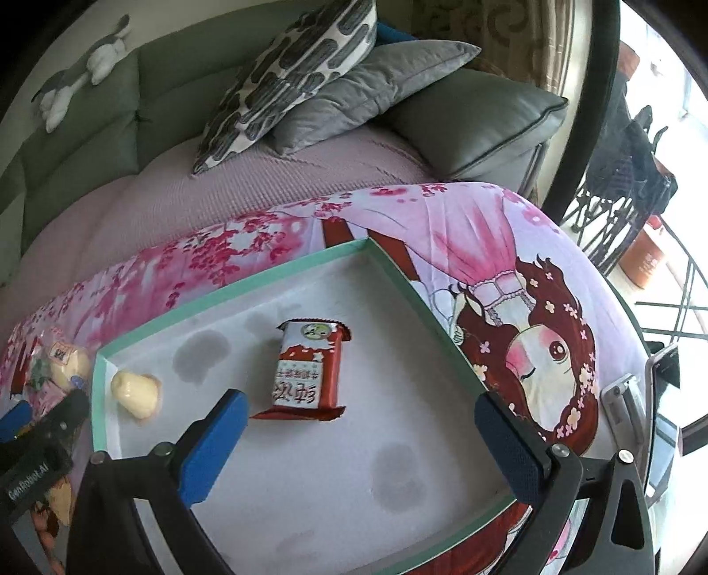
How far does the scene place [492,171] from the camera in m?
0.379

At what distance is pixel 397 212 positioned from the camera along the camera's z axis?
30.1 cm

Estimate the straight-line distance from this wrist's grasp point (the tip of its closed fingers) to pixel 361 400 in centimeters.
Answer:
5.9

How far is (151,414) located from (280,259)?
19.2 cm

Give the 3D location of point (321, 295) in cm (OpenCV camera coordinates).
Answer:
(-3.3, -1.5, 23.6)

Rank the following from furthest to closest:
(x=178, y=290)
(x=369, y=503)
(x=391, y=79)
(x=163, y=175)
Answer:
(x=163, y=175), (x=391, y=79), (x=178, y=290), (x=369, y=503)

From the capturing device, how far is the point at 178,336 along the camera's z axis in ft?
0.688

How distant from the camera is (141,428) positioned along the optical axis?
0.160 meters

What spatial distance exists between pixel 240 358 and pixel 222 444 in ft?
0.425

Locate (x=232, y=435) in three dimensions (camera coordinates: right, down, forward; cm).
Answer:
(-4.9, 4.8, 9.0)

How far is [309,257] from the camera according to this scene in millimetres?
225

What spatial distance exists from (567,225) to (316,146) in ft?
4.204

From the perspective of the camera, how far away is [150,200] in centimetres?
35.8

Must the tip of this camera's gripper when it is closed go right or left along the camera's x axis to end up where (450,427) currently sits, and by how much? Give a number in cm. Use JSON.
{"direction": "right", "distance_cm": 6.2}

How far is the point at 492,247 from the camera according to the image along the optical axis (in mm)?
271

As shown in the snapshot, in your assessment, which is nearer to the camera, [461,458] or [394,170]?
[461,458]

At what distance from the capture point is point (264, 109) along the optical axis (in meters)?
0.322

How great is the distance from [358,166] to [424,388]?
34.2cm

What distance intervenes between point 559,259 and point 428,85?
1.236 feet

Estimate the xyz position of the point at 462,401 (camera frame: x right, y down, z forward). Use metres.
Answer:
(0.073, 0.064, 0.176)

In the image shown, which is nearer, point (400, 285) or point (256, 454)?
point (256, 454)

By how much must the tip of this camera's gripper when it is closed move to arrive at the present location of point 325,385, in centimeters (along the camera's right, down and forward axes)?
(-2.2, 0.9, 3.4)

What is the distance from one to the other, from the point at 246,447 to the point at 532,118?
1.869 ft

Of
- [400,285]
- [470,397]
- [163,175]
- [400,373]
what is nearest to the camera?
[470,397]

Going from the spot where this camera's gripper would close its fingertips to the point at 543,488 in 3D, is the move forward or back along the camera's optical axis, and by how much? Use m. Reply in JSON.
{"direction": "back", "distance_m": 0.077}

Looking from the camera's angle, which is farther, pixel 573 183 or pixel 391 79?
pixel 573 183

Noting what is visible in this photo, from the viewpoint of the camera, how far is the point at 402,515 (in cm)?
13.7
